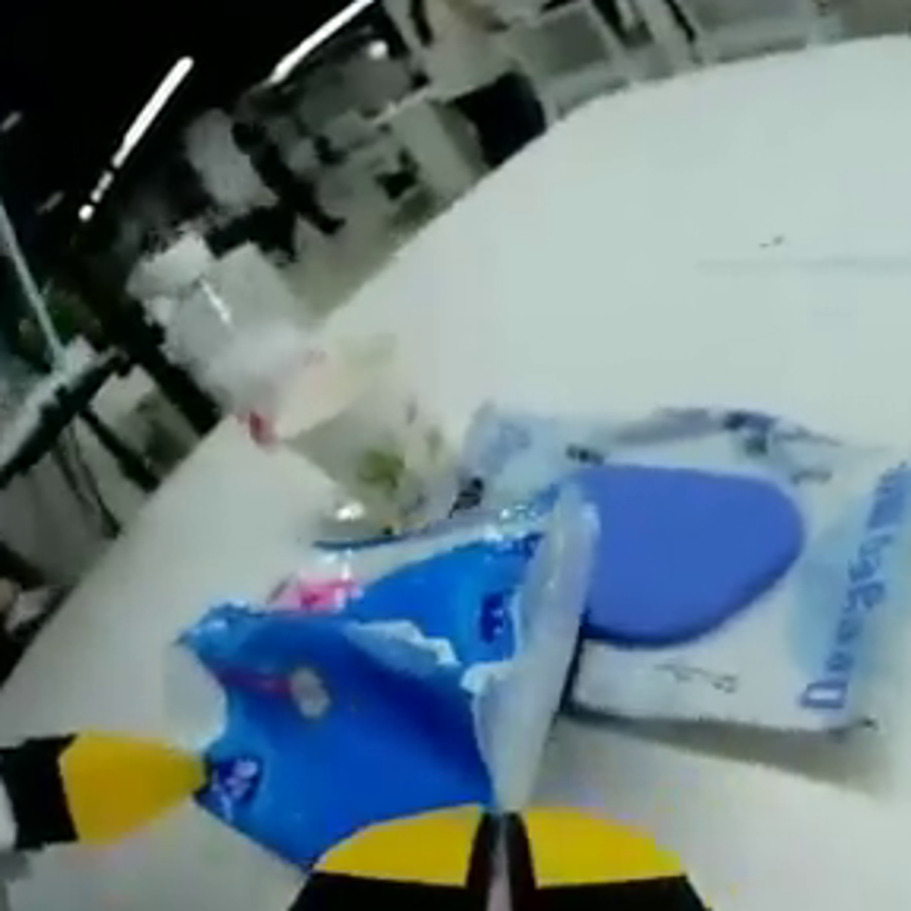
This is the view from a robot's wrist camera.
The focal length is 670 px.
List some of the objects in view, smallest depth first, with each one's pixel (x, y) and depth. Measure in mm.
1. paper cup: [349, 415], 288 mm
2. white chair: [570, 55], 2324 mm
3. white chair: [434, 137], 3511 mm

